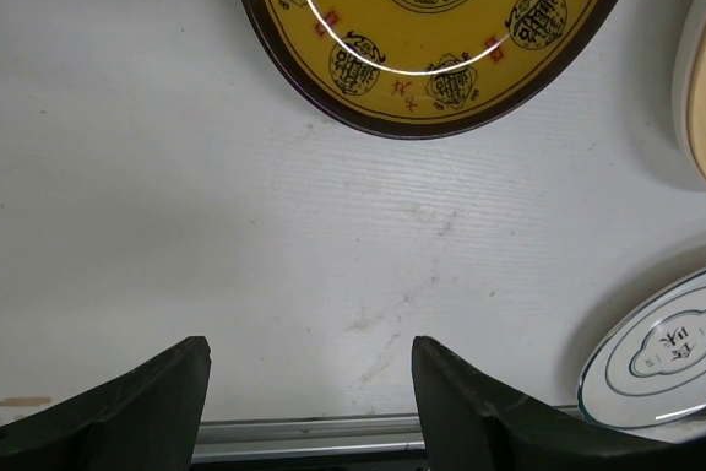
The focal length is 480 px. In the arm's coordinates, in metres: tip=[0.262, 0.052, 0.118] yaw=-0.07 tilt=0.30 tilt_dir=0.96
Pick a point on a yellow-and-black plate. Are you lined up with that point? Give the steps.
Yellow-and-black plate: pixel (400, 65)
Where the gripper would land: (278, 199)
Error right in the picture ≈ 0.052 m
Error up in the picture ≈ 0.061 m
Picture right, in the arm's axes = (cos(yaw), sin(yaw)) = (cos(-0.07), sin(-0.07)) = (0.998, -0.070)
Picture up, in the arm's axes = (-sin(yaw), cos(yaw)) = (0.070, 0.998)
Move = error right · picture right + error up · picture up = 0.052 · (0.998, -0.070) + 0.061 · (0.070, 0.998) = (0.056, 0.057) m
Goal = tip + move = (0.262, 0.052) + (0.056, 0.057) = (0.318, 0.109) m
Distance to move = √(0.056² + 0.057²) = 0.080 m
Lined up (within 0.02 m)? 0.080 ≥ 0.02, so no
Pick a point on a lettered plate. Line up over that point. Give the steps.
Lettered plate: pixel (647, 375)
Where the gripper would land: (278, 199)
Error right in the picture ≈ 0.292 m
Error up in the picture ≈ -0.185 m
Picture right, in the arm's axes = (cos(yaw), sin(yaw)) = (cos(-0.07), sin(-0.07)) = (0.998, -0.070)
Picture up, in the arm's axes = (-sin(yaw), cos(yaw)) = (0.070, 0.998)
Move = error right · picture right + error up · picture up = 0.292 · (0.998, -0.070) + (-0.185) · (0.070, 0.998) = (0.278, -0.205) m
Goal = tip + move = (0.262, 0.052) + (0.278, -0.205) = (0.540, -0.153) m
Distance to move = √(0.278² + (-0.205)²) = 0.345 m
Lined up before moving (within 0.02 m)? 0.345 ≥ 0.02, so no
